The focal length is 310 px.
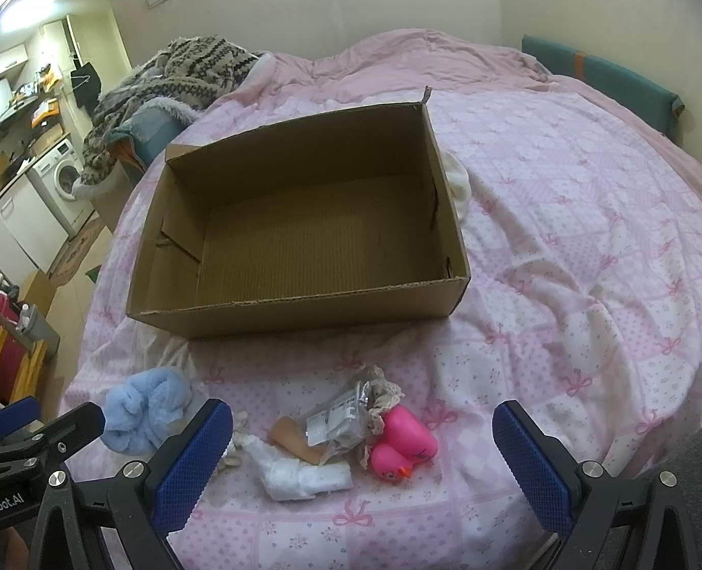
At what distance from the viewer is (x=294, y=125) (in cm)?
27.5

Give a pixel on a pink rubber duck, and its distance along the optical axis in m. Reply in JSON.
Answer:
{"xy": [405, 447], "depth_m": 0.166}

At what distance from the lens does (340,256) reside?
32.0cm

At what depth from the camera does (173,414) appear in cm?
21.5

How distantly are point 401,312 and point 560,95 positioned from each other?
97.8cm

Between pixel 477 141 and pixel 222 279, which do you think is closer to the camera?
pixel 222 279

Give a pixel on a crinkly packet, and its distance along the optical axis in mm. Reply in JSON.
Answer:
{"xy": [346, 415], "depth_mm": 185}

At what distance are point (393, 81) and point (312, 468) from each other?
117.0 centimetres

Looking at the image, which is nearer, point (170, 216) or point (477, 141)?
point (170, 216)

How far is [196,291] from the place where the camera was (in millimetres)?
337

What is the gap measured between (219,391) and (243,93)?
92.9 cm

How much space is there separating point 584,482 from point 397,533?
0.141 m

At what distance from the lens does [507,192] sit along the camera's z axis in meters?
0.378

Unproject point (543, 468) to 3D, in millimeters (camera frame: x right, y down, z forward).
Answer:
(51, 48, 61)

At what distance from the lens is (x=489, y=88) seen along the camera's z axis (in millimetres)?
833

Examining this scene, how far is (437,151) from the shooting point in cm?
22.9

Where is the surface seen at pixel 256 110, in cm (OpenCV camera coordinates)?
(-29.2, -54.1, 83.1)

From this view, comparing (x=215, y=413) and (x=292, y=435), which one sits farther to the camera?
(x=292, y=435)

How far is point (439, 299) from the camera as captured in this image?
0.224 meters
